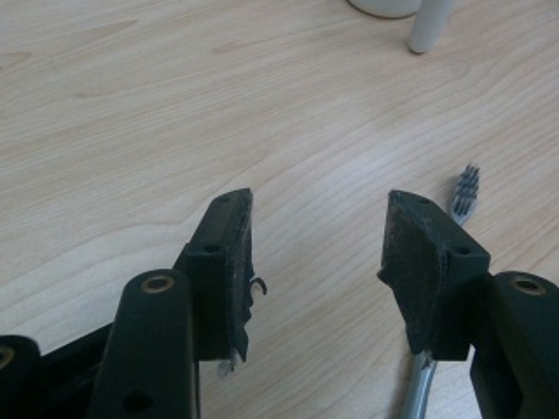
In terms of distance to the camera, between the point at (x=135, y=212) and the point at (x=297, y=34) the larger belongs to the point at (x=297, y=34).
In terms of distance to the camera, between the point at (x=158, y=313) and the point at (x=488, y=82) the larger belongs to the point at (x=488, y=82).
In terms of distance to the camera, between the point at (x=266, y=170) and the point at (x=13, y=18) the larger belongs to the point at (x=13, y=18).
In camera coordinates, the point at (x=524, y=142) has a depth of 23.3 centimeters.
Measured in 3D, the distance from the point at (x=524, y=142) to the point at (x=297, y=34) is 16.7 centimeters.
